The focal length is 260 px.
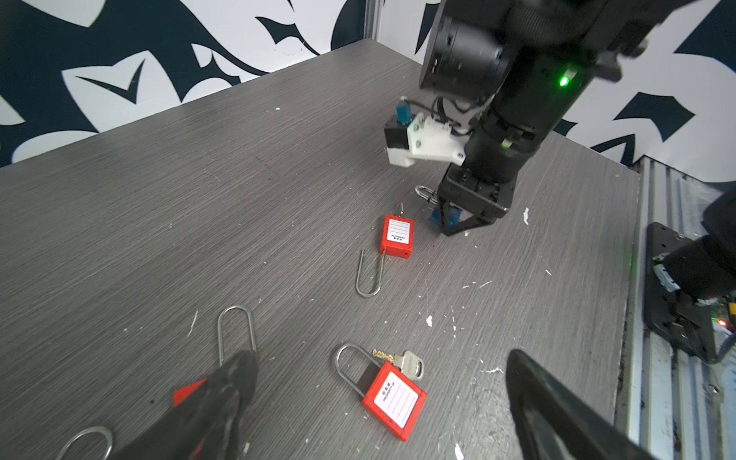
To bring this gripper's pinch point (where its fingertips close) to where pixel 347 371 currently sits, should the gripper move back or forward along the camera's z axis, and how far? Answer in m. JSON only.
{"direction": "forward", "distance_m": 0.155}

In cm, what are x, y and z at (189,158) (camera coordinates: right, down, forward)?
(-27.9, -8.5, 37.9)

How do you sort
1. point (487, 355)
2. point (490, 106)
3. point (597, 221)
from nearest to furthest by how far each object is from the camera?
point (490, 106), point (487, 355), point (597, 221)

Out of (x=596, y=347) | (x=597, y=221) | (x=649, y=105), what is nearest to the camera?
(x=596, y=347)

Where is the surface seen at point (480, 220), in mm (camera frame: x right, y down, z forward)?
(112, 1, 281)

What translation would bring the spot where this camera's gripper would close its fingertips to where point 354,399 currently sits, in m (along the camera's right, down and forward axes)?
(-0.021, 0.104, 0.143)

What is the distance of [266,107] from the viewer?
475 millimetres

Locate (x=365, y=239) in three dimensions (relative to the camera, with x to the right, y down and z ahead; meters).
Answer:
(-0.016, 0.023, 0.338)

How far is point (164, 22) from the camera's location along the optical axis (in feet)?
1.301

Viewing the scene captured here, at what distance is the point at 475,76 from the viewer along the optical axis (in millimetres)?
184

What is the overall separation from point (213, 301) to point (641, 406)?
0.463 metres

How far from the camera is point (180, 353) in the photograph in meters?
0.239

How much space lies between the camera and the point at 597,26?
0.153 meters

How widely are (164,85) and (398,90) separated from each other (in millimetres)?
437

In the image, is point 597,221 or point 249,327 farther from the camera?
point 597,221

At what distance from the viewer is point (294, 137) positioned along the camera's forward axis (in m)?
0.438

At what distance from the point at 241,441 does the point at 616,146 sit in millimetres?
808

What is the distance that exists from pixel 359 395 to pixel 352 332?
2.08 inches

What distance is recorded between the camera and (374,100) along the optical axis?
1.783 ft

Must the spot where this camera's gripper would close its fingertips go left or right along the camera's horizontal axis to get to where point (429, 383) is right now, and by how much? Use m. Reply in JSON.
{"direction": "right", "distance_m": 0.052}

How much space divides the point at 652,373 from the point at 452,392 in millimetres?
236

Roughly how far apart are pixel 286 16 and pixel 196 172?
0.390 meters

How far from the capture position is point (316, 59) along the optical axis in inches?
24.07

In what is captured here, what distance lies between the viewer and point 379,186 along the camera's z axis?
39.7cm

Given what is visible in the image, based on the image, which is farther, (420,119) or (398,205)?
(398,205)

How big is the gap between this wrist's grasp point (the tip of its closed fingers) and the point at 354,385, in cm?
17.4
